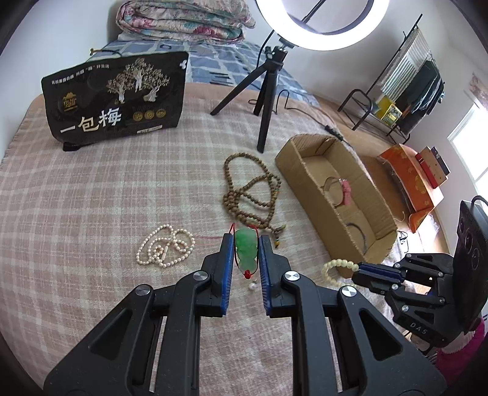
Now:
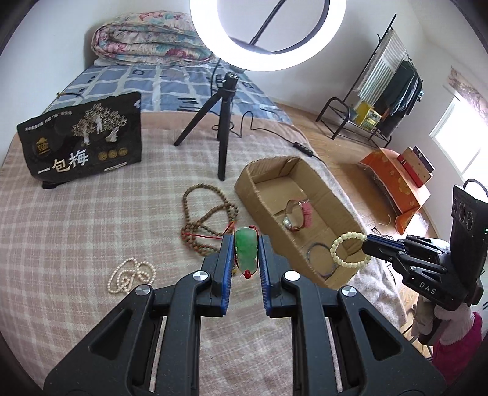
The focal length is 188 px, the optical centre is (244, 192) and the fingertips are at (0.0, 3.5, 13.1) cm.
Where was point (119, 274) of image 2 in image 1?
[151, 242]
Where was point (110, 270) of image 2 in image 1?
[140, 238]
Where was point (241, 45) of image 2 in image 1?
[295, 21]
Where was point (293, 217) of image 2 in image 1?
[330, 194]
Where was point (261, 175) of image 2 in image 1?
[301, 150]
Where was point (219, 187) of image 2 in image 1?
[260, 158]
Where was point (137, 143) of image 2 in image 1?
[177, 106]
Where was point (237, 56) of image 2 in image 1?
[291, 31]
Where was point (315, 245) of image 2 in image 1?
[349, 225]
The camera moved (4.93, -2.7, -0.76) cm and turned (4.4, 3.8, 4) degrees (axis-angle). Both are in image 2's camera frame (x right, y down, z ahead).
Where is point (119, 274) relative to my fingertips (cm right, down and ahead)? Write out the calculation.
Match in image 1: (151, 242)
Lens distortion: too large to triangulate
Depth by eye: about 19.2 cm
Right of the camera: about -16.7 cm
Down from the camera: about 11.0 cm
Offset = (right, down, depth) - fingertips = (-16.7, 11.0, 19.2) - (0.0, 3.5, 13.1) = (-16.7, 7.5, 6.1) cm
If I closed now, would that point be between the fingertips? no
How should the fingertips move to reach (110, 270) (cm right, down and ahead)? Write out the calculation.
Match in image 1: (140, 238)
Lens distortion: too large to triangulate
Depth by eye: about 19.0 cm
Right of the camera: about -18.2 cm
Down from the camera: about 10.7 cm
Offset = (right, down, depth) - fingertips = (-18.2, 10.7, 19.0) - (0.0, 3.5, 13.1) = (-18.2, 7.2, 5.9) cm
If I closed now, would that point be between the fingertips? no
